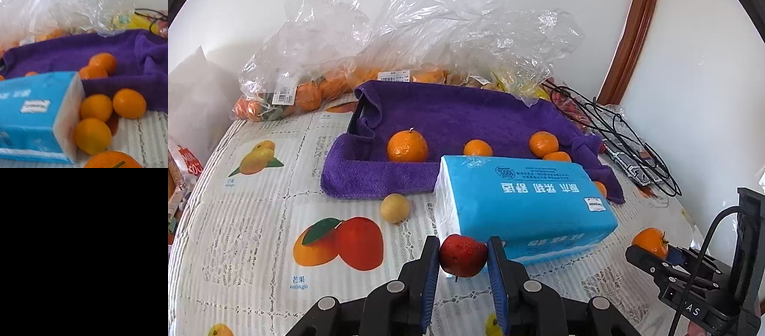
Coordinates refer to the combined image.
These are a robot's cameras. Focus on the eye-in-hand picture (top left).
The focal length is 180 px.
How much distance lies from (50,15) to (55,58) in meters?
0.11

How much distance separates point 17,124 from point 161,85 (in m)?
0.15

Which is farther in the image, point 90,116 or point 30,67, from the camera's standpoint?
point 30,67

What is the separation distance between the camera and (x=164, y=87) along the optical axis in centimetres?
18.2

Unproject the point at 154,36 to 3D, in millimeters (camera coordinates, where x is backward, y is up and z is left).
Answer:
(-319, 99, -131)

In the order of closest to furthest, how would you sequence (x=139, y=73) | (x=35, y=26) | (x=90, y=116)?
(x=90, y=116)
(x=139, y=73)
(x=35, y=26)

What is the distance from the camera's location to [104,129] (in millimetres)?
157

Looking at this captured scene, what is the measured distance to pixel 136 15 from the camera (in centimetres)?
41.5

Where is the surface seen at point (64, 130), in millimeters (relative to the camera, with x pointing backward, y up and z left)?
(-146, -39, 17)

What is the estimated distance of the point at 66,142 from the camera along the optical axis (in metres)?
0.15

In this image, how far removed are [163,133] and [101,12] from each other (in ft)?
0.75

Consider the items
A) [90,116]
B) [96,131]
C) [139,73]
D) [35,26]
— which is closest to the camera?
[96,131]

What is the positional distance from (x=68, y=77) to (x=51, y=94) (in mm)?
31

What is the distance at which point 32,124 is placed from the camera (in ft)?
0.44

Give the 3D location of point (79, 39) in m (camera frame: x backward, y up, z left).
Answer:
(-0.393, 0.100, 0.013)

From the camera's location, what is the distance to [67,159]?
0.15 metres

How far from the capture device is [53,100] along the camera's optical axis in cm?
15.2

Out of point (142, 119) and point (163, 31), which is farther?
point (163, 31)

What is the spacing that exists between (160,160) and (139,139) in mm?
33

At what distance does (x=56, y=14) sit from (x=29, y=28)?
0.08 m

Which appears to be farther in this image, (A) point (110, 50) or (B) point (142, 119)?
(A) point (110, 50)

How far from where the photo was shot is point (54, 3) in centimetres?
37.3

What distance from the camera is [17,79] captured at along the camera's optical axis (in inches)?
8.05
